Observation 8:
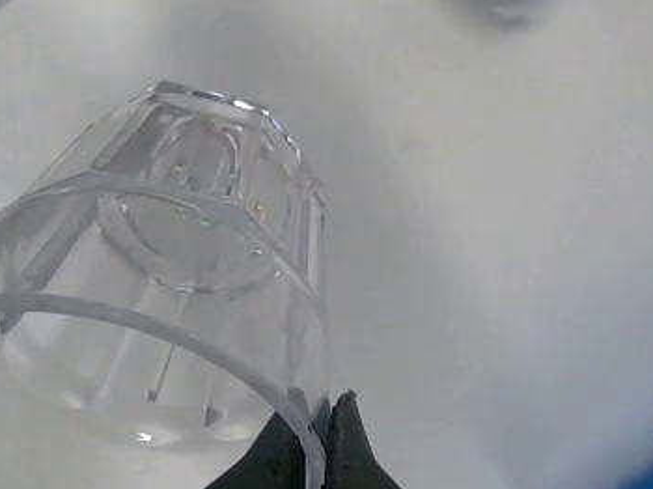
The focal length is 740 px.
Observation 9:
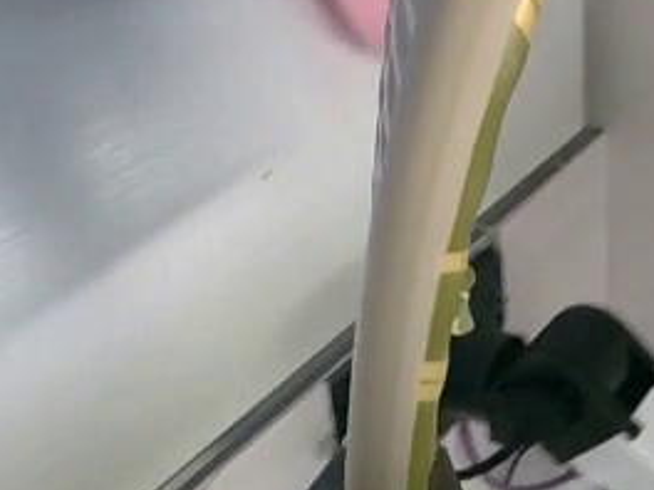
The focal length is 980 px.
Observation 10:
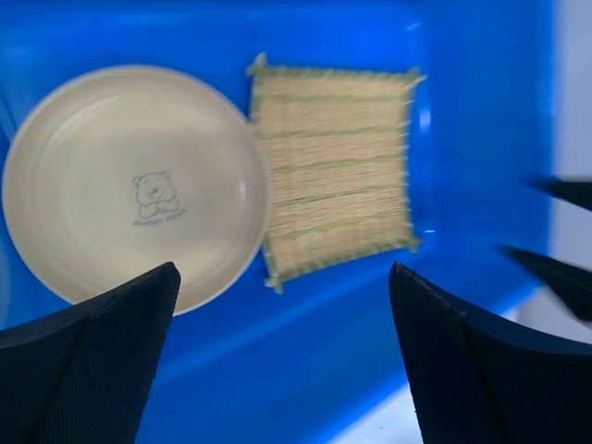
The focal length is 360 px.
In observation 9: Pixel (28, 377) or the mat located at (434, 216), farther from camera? Pixel (28, 377) is further.
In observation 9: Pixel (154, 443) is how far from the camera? It's roughly 46.7 cm from the lens.
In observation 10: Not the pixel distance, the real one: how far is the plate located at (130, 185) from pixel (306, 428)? Around 23.9 cm, point to point.
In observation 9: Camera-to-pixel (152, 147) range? Pixel (152, 147) sits about 43.5 cm away.
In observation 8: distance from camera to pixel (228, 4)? 32.5 cm or so.
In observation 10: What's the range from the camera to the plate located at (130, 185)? I'd estimate 30.2 cm.
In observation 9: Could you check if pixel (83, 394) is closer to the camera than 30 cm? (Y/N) N
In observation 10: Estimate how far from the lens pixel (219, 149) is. Somewhere near 33.5 cm.
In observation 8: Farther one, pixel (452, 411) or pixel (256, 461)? My answer is pixel (452, 411).
